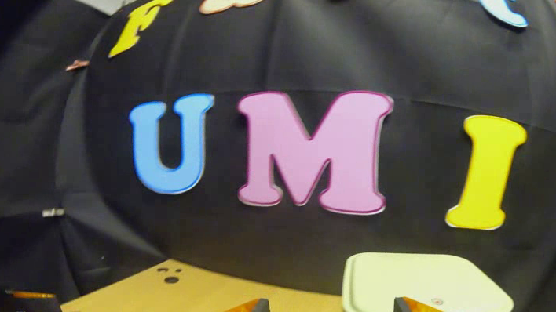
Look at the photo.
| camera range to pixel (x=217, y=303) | 59.3 centimeters |
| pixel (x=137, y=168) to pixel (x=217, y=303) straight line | 51.7 centimeters |
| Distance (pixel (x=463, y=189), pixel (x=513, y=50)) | 44.2 centimeters |
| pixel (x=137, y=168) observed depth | 70.6 centimeters |
